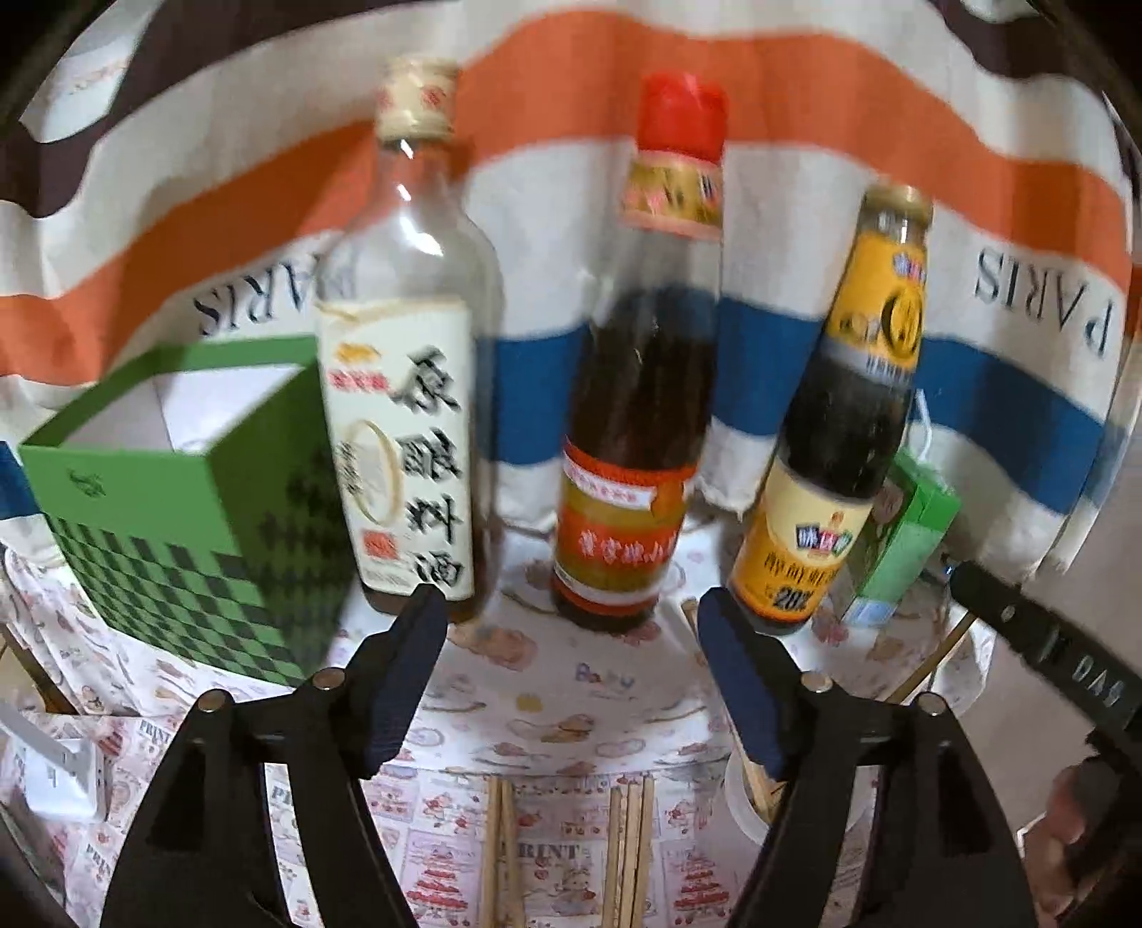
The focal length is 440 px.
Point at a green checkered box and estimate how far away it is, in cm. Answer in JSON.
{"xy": [196, 510], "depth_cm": 10.6}
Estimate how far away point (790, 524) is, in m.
0.196
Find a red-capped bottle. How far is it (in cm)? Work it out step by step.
Pixel: (644, 385)
Opposite edges: (587, 340), (714, 368)
Size in pixels = √((714 - 587)² + (368 - 340)²) = 130 px
True size ≈ 5.2 cm
Depth = focal length × true size / size in pixels = 440 × 5.2 / 130 = 17.6 cm
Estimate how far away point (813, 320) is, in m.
0.165
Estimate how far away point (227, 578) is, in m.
0.124
